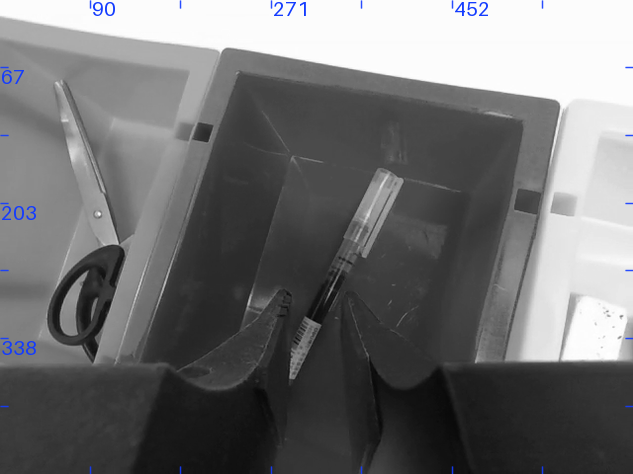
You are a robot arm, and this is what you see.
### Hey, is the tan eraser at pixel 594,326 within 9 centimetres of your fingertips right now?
no

